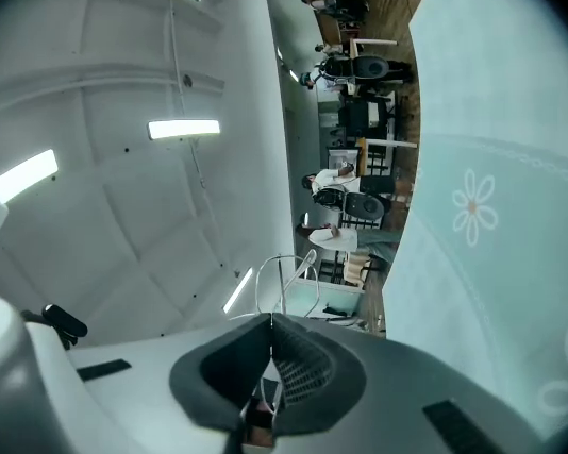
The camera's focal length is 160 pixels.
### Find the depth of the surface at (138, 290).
6.1 ft.

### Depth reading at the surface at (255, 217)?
13.3 ft.

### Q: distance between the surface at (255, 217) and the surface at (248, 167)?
4.1 ft.

